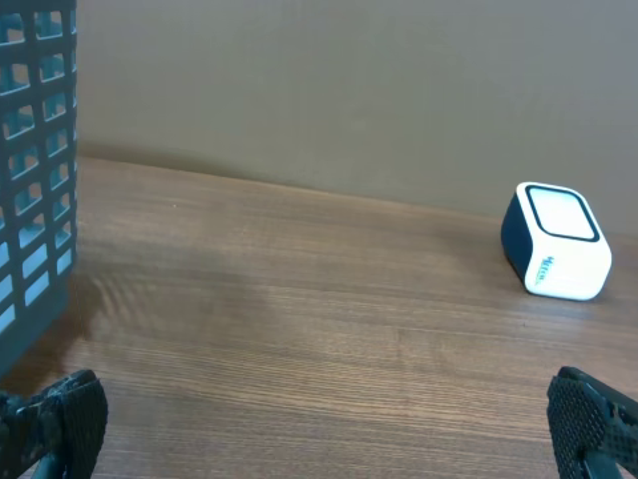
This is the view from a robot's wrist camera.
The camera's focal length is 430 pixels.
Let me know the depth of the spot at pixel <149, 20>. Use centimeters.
53.3 centimeters
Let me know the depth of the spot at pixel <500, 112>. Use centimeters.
56.7 centimeters
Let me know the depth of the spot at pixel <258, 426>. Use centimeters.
28.3 centimeters
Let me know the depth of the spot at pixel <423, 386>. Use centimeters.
33.2 centimeters
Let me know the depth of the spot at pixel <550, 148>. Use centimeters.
58.7 centimeters
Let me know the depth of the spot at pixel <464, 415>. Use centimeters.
31.2 centimeters
